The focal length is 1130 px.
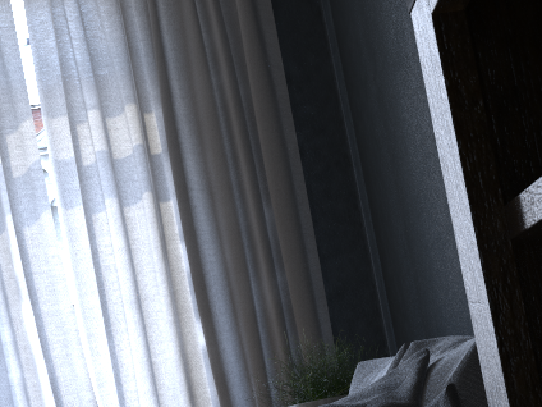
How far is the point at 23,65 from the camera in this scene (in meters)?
4.99

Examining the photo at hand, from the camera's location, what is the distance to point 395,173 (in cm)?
381

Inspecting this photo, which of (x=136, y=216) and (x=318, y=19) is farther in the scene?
(x=318, y=19)

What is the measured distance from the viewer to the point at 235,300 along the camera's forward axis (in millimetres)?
4423

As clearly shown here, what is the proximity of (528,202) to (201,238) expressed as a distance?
138 inches

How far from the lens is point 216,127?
14.8 ft

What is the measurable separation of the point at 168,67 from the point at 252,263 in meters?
0.82

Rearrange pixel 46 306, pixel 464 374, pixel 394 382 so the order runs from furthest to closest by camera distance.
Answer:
pixel 46 306 → pixel 394 382 → pixel 464 374

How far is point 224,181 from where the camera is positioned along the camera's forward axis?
176 inches

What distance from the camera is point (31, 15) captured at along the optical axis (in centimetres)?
463

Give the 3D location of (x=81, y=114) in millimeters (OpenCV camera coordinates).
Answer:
(-713, -330, 4510)

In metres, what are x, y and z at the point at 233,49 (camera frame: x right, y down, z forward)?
(-0.14, -0.60, 4.65)

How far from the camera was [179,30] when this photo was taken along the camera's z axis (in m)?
4.64

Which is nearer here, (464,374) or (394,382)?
(464,374)

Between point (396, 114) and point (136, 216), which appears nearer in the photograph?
point (396, 114)

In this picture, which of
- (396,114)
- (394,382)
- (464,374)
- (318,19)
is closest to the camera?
(464,374)

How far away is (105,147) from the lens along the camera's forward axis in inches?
179

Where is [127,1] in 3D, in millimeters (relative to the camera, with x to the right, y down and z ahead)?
(-544, -768, 4604)

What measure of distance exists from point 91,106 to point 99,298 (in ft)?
2.45

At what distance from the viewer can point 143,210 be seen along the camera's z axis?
14.7 ft

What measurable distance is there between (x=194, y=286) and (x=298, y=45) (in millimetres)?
1133

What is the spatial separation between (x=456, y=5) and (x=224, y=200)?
3.41 meters

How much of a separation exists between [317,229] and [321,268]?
0.52 ft
